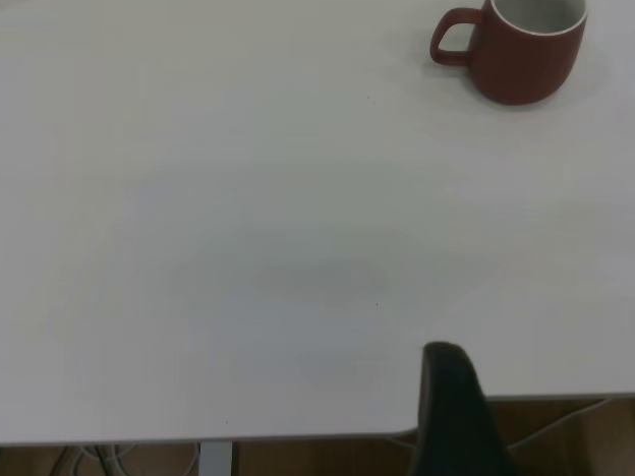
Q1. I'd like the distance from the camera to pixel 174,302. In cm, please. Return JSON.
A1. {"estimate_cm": 46.3}

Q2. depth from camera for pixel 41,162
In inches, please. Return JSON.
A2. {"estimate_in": 20.5}

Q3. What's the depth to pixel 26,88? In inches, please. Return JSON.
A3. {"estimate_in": 21.8}

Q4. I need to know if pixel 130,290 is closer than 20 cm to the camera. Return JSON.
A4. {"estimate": false}

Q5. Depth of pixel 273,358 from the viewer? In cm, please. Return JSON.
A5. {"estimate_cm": 44.2}

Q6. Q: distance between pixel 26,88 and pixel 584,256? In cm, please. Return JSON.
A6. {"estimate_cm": 48.4}

